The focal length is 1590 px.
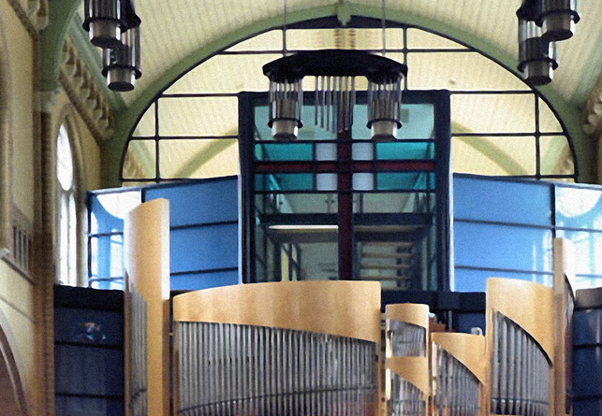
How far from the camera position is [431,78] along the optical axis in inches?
1306

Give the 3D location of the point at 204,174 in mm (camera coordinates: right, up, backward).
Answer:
(-1980, 688, -32682)

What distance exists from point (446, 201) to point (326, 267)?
244cm

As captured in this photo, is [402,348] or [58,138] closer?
[402,348]

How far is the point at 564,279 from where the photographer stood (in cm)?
2639

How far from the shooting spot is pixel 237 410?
24.1 m

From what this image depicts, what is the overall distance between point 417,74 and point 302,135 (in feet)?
17.6

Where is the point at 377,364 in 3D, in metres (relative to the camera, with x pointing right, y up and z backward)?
(1.15, -2.34, -23.74)

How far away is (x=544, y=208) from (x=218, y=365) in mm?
8284

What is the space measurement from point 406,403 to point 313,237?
17.9 ft

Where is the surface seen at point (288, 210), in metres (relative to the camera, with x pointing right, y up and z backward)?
(-0.22, -0.05, -28.49)

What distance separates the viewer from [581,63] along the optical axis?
30927mm

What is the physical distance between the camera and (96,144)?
3230cm

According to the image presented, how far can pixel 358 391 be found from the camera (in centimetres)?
2372

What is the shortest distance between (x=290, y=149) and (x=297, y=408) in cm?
632

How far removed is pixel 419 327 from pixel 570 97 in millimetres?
10195

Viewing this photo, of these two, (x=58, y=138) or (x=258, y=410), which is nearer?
(x=258, y=410)

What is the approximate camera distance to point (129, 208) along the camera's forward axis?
31.2m

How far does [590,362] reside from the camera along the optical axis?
89.6 ft

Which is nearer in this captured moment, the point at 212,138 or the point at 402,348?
the point at 402,348

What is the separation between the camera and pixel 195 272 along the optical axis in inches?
1157
